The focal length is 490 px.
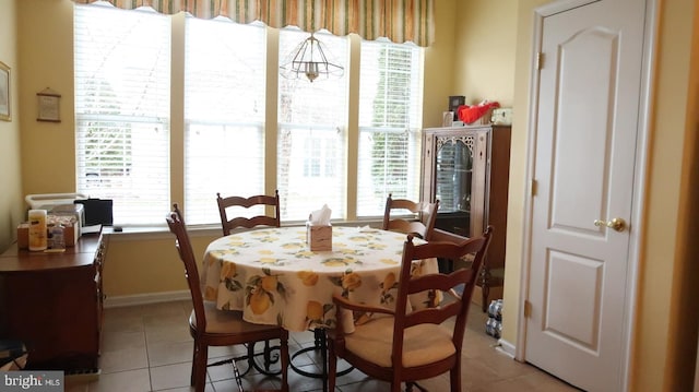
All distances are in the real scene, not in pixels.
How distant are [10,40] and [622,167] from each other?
151 inches

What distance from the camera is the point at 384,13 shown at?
455 cm

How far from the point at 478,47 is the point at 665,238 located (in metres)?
2.84

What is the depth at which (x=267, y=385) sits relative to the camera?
8.87 feet

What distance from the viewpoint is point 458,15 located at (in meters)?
4.90

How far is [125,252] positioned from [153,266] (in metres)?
0.25

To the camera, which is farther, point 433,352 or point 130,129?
point 130,129

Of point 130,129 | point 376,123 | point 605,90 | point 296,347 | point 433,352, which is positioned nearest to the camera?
point 433,352

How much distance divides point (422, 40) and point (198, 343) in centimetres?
355

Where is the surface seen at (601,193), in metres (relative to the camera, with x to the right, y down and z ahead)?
(1.31, -0.01, 2.58)

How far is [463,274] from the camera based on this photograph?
2031mm

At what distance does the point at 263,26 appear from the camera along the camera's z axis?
4211mm

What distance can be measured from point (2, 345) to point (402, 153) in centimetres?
359

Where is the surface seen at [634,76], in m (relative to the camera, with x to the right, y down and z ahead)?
(1.39, -0.58, 2.40)

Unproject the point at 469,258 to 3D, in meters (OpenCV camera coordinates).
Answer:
(1.02, 0.53, 4.19)

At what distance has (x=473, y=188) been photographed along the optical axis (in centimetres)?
407

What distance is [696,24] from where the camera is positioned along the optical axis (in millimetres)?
2174

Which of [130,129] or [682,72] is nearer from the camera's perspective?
[682,72]

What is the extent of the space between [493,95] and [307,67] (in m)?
2.20

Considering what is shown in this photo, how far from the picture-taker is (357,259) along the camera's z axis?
94.5 inches

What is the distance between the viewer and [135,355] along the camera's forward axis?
9.98ft

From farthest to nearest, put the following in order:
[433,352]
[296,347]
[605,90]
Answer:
[296,347], [605,90], [433,352]
